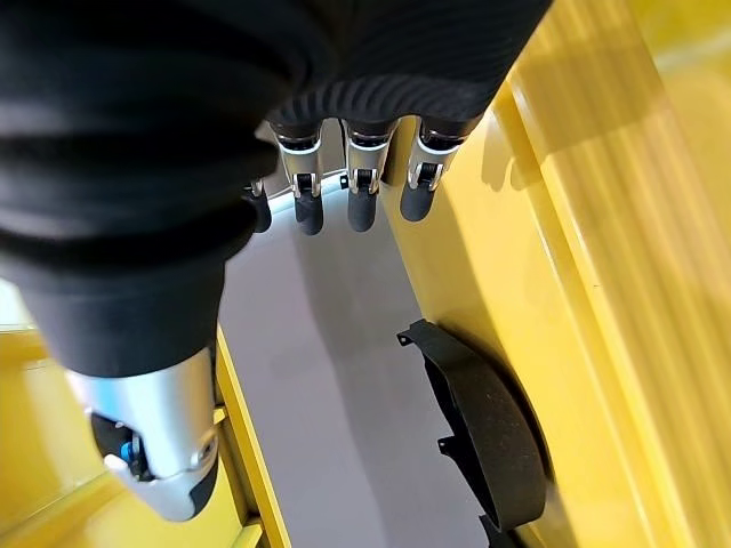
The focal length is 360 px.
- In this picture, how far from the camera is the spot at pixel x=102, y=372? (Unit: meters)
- 0.06 m
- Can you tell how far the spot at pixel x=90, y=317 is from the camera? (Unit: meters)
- 0.06 m
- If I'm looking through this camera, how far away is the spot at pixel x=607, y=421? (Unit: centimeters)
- 15 cm
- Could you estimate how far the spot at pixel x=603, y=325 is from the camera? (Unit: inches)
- 5 in
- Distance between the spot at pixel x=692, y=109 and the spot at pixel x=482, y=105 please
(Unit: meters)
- 0.08 m
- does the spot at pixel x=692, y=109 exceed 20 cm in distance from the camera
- No
